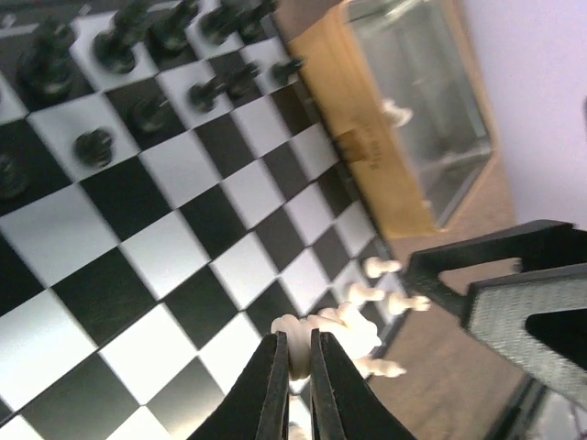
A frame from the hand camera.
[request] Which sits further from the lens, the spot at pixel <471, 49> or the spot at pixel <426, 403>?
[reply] the spot at pixel <471, 49>
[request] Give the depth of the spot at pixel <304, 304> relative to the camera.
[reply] around 22.6 cm
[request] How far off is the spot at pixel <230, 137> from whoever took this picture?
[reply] around 20.7 cm
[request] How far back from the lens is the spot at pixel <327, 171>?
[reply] around 25.8 cm
